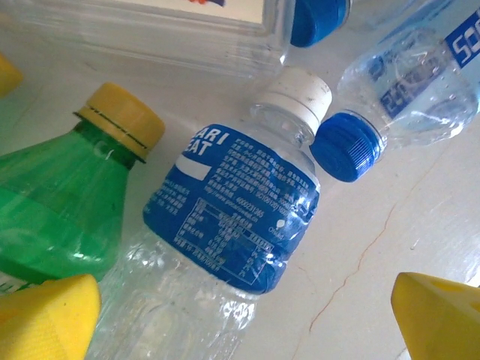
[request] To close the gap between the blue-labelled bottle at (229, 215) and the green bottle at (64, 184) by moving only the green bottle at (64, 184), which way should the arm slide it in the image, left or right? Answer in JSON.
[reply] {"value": "right"}
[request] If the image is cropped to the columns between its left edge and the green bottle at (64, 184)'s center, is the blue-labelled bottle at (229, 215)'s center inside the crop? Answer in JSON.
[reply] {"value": "no"}
